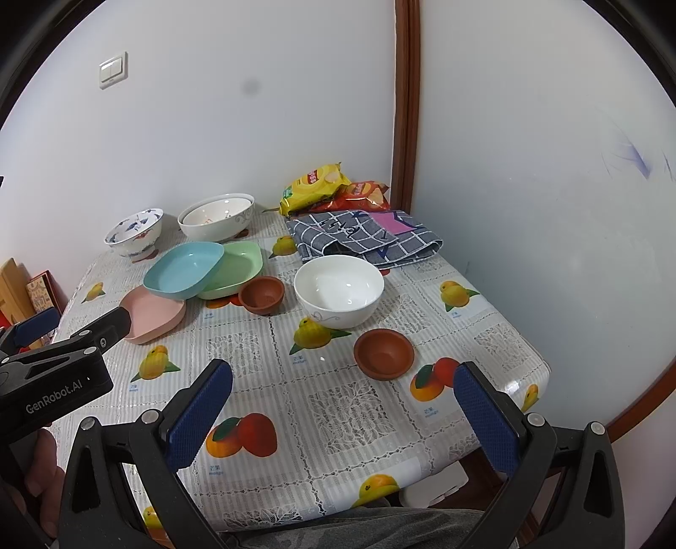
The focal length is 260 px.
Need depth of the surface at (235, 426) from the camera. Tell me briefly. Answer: Seen from the camera, the surface at (235, 426) lies at a depth of 24.3 cm.
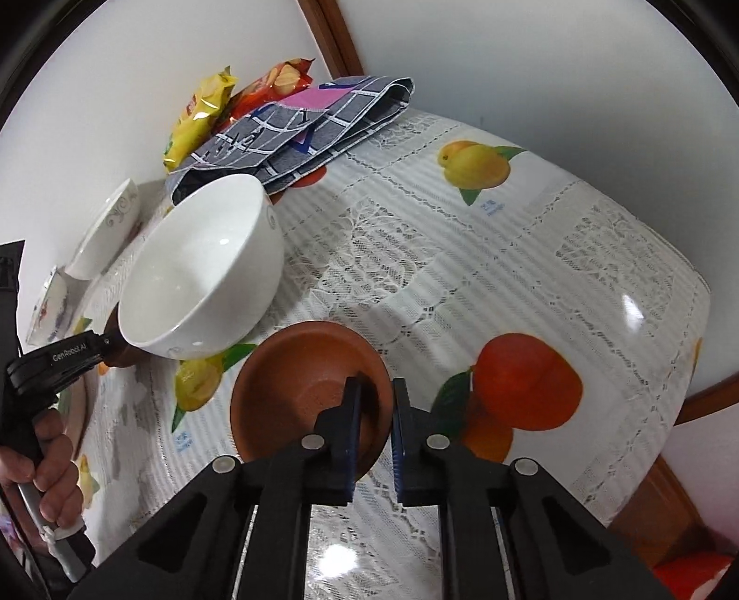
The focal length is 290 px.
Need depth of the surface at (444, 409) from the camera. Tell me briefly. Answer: Seen from the camera, the surface at (444, 409) lies at a depth of 11.7 cm.
